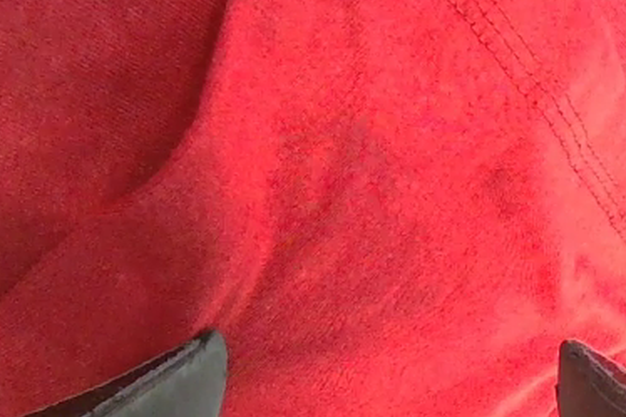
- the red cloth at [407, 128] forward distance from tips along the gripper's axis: 4cm
